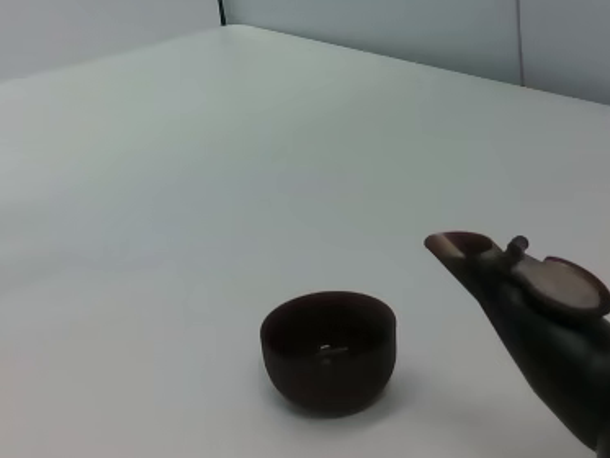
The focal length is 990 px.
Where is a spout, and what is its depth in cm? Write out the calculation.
Pixel: (547, 308)
Edges: (506, 346), (596, 279)
Size in the image = sqrt((596 - 506)^2 + (346 - 279)^2) = 112 px
Real size ≈ 2.8 cm
Distance from the camera = focal length * real size / size in the image = 990 * 2.8 / 112 = 24.8 cm
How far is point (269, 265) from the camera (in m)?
0.482
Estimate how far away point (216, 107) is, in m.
0.743
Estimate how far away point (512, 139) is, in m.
0.608
